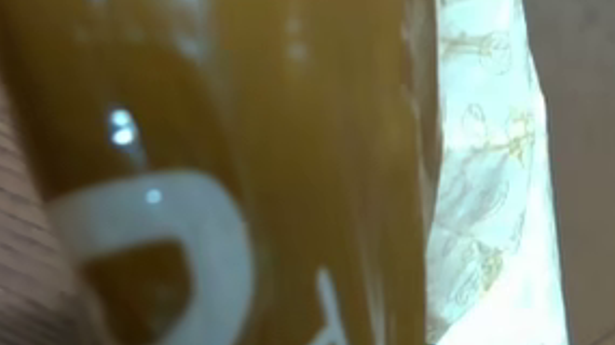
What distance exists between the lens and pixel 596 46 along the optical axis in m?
0.205

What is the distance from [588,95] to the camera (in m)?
0.216

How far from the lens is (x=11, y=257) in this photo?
23.3 centimetres

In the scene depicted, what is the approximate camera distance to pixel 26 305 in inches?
8.89

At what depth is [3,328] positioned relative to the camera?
0.219m

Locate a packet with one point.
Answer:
(255,171)

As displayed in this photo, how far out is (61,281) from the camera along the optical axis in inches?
9.22
